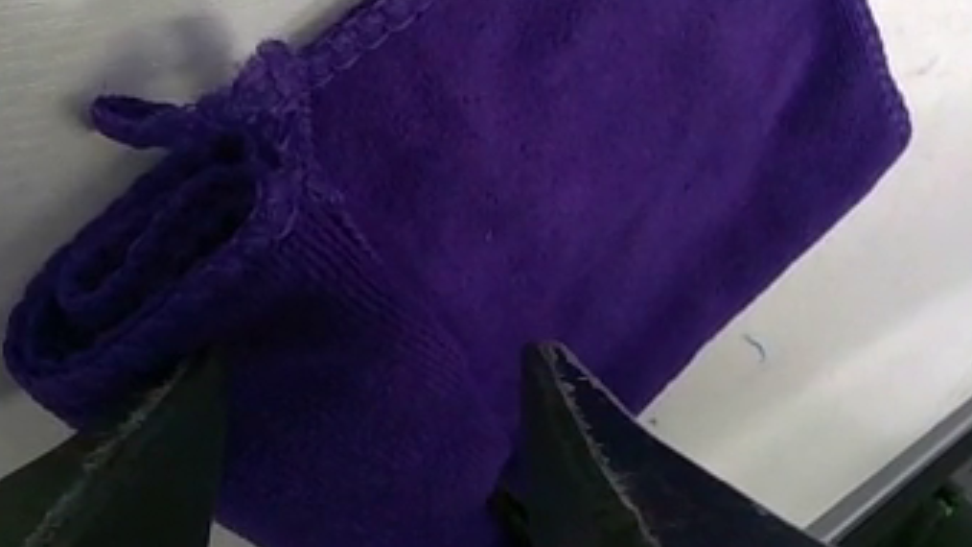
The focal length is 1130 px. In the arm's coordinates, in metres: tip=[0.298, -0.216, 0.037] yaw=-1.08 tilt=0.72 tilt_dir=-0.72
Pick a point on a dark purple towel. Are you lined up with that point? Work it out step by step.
Dark purple towel: at (593, 122)
Going straight down, the gripper lands at: (325, 309)
Offset right in the image ≈ 0.067 m
Offset up in the image ≈ -0.002 m
Image right, in the arm's axes = (cos(yaw), sin(yaw)) = (cos(-1.08), sin(-1.08)) = (0.471, -0.882)
Image up, in the arm's axes = (-sin(yaw), cos(yaw)) = (0.882, 0.471)
Move = offset right * image right + offset up * image up = 0.067 * (0.471, -0.882) + (-0.002) * (0.882, 0.471) = (0.030, -0.060) m
Target = tip + move = (0.298, -0.216) + (0.030, -0.060) = (0.328, -0.276) m
Distance to move = sqrt(0.030^2 + (-0.060)^2) = 0.067 m
Lined up (within 0.02 m)? 0.067 >= 0.02, so no
